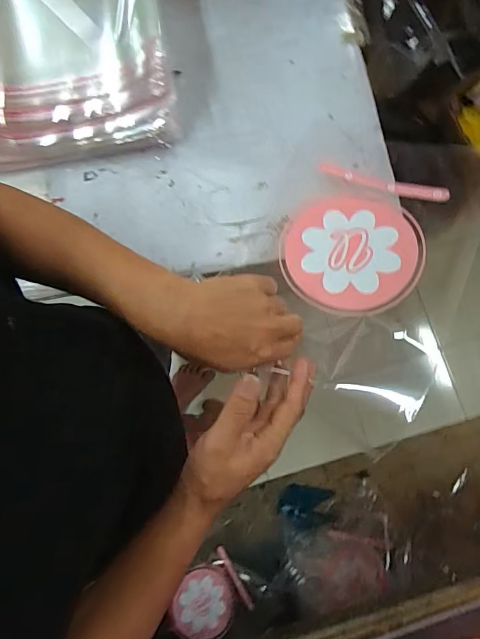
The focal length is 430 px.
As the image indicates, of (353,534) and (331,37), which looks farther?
(353,534)

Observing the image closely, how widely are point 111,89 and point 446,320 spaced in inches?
49.72

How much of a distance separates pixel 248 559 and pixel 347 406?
1.598 ft

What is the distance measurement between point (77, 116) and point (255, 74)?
0.245 meters

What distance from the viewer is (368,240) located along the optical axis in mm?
479

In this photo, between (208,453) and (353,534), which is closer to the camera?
(208,453)

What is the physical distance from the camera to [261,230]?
53.4 cm

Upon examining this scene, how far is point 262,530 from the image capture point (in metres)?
1.225

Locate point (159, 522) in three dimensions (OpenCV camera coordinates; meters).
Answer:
(-0.064, 0.161, 0.371)

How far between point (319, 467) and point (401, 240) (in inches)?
36.44

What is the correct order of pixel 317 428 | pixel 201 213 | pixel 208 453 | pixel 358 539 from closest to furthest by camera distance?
pixel 208 453 → pixel 201 213 → pixel 358 539 → pixel 317 428

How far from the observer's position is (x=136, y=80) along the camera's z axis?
1.641ft

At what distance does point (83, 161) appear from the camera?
55.4cm

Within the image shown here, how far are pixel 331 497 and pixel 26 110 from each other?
3.763 feet

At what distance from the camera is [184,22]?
1.875 feet

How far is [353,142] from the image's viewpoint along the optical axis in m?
0.544

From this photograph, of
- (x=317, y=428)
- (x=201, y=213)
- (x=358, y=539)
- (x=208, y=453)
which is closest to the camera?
(x=208, y=453)

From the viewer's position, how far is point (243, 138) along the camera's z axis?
0.562 metres

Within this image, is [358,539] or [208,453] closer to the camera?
[208,453]

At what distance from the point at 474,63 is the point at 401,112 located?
0.904 feet

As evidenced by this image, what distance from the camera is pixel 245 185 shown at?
1.787 ft

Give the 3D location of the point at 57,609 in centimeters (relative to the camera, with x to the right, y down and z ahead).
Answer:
(-13.7, 21.6, 36.0)

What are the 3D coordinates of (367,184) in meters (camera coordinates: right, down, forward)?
(0.160, -0.171, 0.518)
